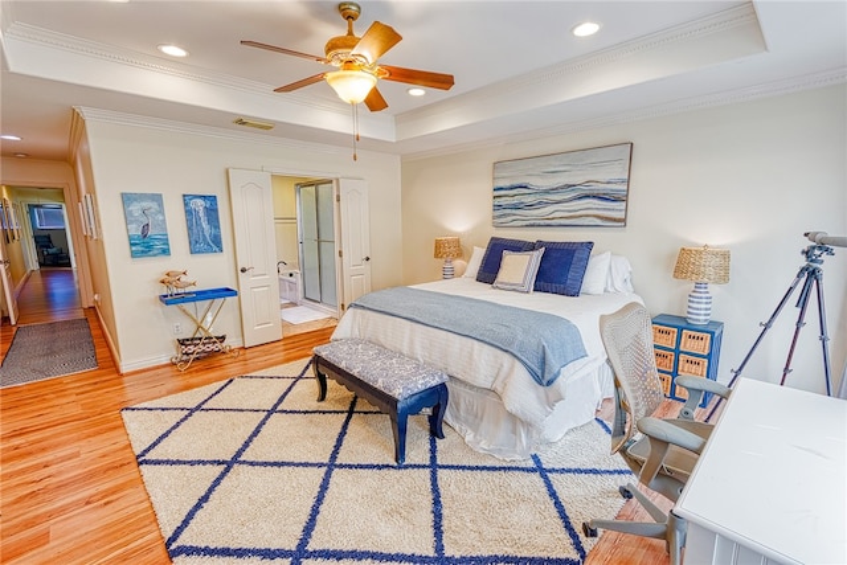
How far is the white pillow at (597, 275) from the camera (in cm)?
336.3
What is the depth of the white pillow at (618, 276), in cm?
339.5
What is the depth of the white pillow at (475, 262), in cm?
426.2
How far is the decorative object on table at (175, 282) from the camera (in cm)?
366.2
